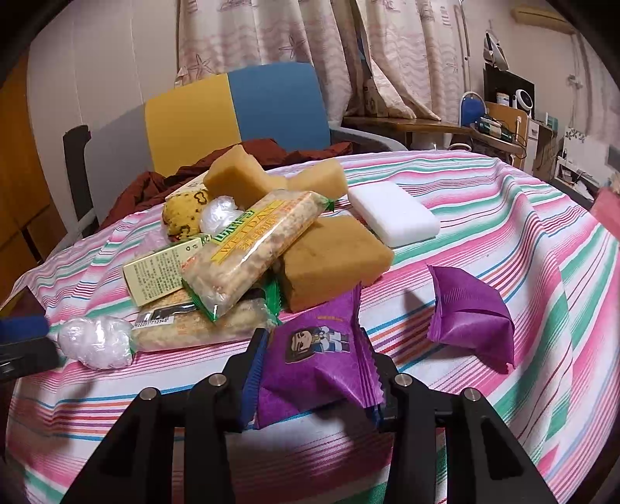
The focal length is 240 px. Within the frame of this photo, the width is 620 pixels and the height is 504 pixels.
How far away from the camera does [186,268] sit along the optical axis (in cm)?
13.6

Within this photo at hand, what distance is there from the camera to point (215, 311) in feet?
0.367

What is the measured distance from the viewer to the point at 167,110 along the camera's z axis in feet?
2.196

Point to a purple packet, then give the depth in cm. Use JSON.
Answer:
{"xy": [318, 361], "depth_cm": 7.9}

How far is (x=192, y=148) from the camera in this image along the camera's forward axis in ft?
2.503

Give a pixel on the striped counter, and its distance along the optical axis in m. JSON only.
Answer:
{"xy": [504, 217], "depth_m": 0.206}

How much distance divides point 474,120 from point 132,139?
2.094 m

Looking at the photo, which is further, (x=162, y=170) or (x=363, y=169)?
(x=162, y=170)

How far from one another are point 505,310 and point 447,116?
1649 mm

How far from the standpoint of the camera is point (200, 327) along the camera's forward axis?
0.124 meters

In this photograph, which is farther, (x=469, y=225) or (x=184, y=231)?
(x=469, y=225)

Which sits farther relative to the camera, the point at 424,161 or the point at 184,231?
the point at 424,161

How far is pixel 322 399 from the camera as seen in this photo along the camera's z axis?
0.079m

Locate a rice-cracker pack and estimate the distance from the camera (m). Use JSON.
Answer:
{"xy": [252, 252], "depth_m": 0.125}

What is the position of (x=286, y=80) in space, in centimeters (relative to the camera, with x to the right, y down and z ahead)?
(-9.1, -78.9, 75.2)

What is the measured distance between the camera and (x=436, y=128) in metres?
0.764

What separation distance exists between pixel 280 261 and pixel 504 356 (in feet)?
0.464

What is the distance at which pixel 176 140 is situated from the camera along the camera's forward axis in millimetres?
730

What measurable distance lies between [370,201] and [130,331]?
23.2 cm

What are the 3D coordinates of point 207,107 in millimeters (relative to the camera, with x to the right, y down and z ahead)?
(-395, -644, 711)

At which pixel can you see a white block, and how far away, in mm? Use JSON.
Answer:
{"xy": [393, 213], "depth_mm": 197}
